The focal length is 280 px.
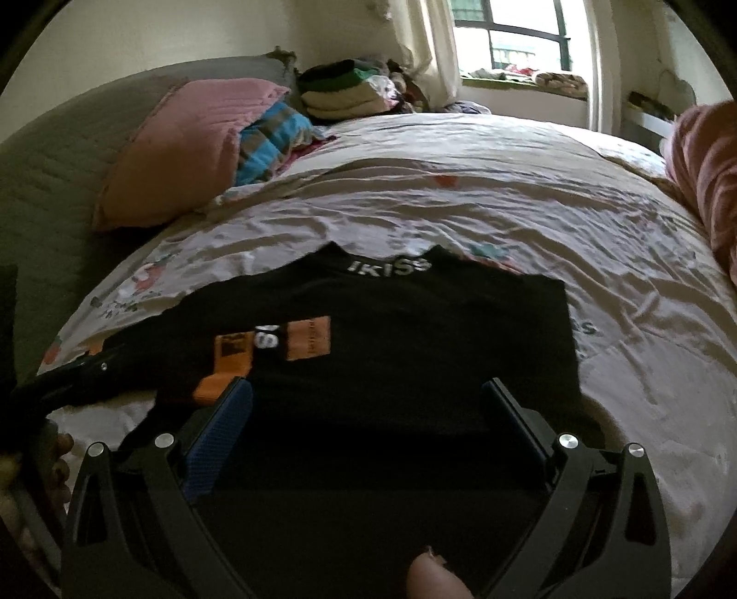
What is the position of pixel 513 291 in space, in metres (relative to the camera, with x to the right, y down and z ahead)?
(0.148, -0.011, 0.257)

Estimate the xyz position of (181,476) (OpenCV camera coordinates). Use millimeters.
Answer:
(-52, 49, 56)

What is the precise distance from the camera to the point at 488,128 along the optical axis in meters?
0.906

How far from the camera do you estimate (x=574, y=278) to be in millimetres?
264

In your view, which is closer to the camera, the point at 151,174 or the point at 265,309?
the point at 265,309

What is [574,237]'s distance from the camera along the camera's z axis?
312mm

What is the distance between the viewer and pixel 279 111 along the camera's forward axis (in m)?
0.695

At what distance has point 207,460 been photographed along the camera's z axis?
0.068 m

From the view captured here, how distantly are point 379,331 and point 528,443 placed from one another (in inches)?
7.37

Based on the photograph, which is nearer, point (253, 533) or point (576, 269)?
point (253, 533)

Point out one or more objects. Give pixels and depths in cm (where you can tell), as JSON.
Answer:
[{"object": "blue striped cloth", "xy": [271, 138], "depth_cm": 64.8}, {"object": "pink blanket", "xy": [710, 170]}, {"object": "pink pillow", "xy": [184, 152], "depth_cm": 48.6}, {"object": "grey quilted headboard", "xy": [60, 152]}]

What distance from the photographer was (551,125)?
1.008 metres

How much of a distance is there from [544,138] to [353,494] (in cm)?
120.2

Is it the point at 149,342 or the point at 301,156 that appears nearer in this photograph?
the point at 149,342

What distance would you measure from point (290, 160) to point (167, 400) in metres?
0.782

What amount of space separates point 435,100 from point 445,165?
6.324 feet

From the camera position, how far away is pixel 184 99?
0.568 m

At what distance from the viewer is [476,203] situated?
1.326 ft
